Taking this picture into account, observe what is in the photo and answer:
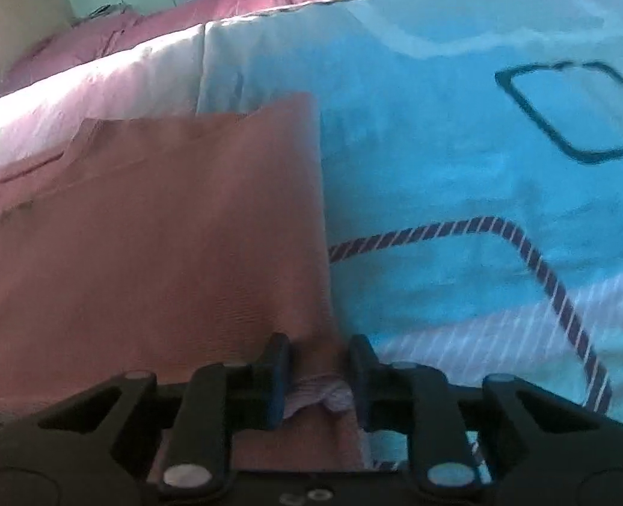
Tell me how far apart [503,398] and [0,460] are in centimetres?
9.1

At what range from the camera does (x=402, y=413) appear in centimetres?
9.3

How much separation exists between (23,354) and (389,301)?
0.569 ft

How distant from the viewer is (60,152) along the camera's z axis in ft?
1.036

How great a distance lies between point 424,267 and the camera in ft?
0.590

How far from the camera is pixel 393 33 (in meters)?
0.340

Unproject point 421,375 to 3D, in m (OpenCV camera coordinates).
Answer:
(0.024, 0.027, 0.095)

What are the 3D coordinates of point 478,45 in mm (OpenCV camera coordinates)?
(128, -160, 302)

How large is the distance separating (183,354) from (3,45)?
1.899m

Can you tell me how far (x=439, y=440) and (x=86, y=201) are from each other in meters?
0.255

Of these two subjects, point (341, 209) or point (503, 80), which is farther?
point (503, 80)

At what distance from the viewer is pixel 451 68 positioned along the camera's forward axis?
284mm

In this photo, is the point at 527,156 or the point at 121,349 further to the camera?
the point at 527,156

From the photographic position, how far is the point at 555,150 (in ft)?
0.690

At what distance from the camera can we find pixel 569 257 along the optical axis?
16.7 cm

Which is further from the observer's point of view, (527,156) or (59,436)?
(527,156)

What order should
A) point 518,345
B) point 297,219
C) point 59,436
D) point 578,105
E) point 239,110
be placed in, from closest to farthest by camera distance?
point 59,436
point 518,345
point 297,219
point 578,105
point 239,110

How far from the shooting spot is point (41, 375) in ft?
0.531

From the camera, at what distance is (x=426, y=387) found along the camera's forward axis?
8.9cm

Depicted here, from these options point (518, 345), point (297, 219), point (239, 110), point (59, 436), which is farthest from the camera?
point (239, 110)

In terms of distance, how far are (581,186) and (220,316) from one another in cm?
17.8

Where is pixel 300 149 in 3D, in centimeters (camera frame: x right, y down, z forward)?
(-0.6, -5.2, 22.3)

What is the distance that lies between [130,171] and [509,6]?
364 mm
